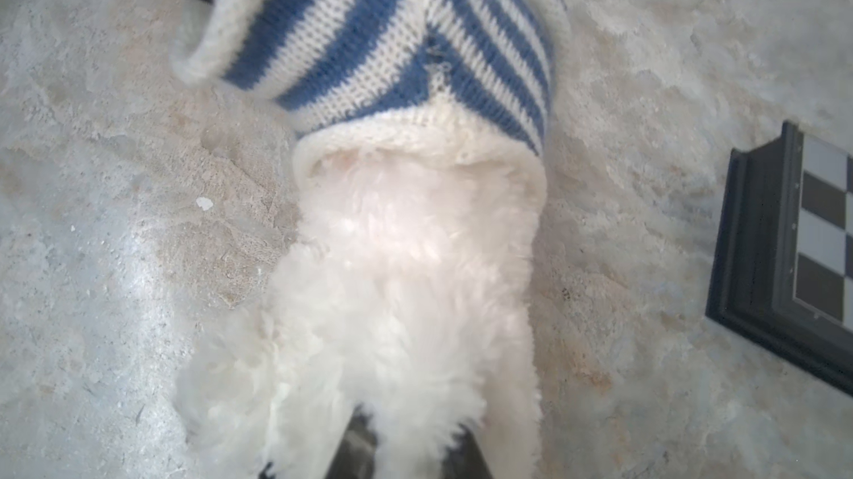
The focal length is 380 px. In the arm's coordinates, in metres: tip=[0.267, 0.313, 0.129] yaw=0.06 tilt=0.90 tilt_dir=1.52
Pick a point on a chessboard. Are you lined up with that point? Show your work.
Chessboard: pixel (836, 283)
Where the gripper would land if lowered straight down: (393, 412)
Error right in the image ≈ 0.258 m
Error up in the image ≈ 0.052 m
Image right, in the arm's axes = (cos(yaw), sin(yaw)) = (cos(0.06), sin(0.06)) = (0.998, 0.060)
Image up, in the arm's axes = (-sin(yaw), cos(yaw)) = (-0.060, 0.998)
Move = error right × image right + error up × image up = 0.258 × (0.998, 0.060) + 0.052 × (-0.060, 0.998) = (0.254, 0.067) m
Target = tip + move = (0.267, 0.313) + (0.254, 0.067) = (0.521, 0.380) m
Distance to move = √(0.254² + 0.067²) = 0.263 m
Lined up (within 0.02 m)? 0.263 ≥ 0.02, so no
